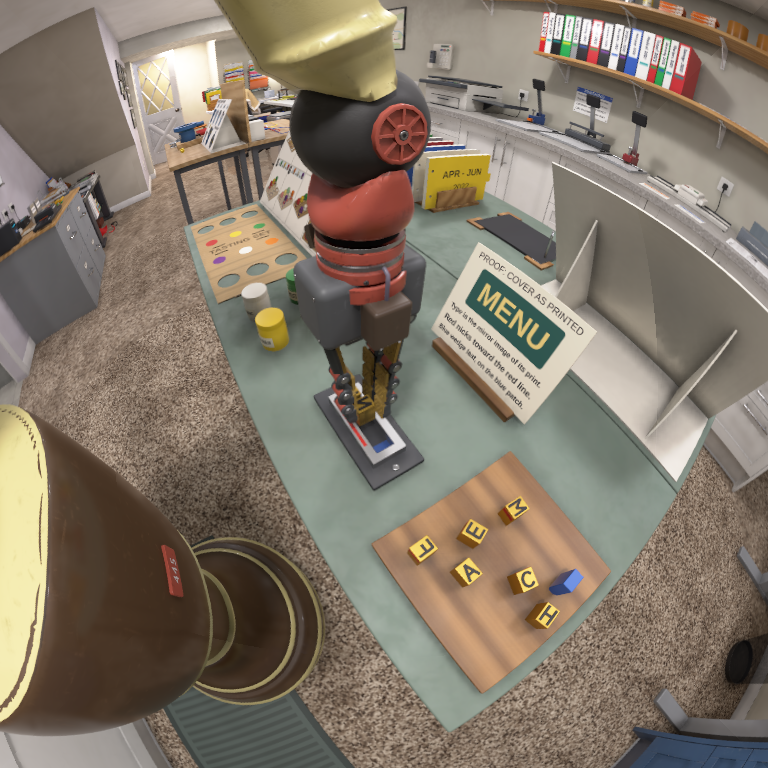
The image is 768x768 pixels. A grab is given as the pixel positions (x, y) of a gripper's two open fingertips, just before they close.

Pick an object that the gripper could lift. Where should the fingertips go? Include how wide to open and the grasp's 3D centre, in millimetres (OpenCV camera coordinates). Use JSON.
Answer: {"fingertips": [[548, 573], [570, 594]], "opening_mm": 37, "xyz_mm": [184, 210, 291]}

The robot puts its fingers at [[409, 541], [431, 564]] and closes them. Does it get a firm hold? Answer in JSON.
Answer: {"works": true}

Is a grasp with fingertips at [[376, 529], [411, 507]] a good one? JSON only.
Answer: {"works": false, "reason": "misses"}

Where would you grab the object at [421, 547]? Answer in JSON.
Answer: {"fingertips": [[402, 565], [437, 540]]}

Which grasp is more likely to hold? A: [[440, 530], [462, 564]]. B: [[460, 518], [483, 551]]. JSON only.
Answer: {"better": "B", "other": "slips"}

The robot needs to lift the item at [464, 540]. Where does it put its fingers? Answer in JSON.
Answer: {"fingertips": [[452, 525], [487, 545]]}

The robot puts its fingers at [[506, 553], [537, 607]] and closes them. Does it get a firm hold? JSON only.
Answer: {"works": false, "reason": "blocked"}

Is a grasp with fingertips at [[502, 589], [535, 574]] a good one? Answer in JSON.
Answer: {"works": true}

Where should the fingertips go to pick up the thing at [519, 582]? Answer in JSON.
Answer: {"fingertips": [[509, 559], [528, 605]]}

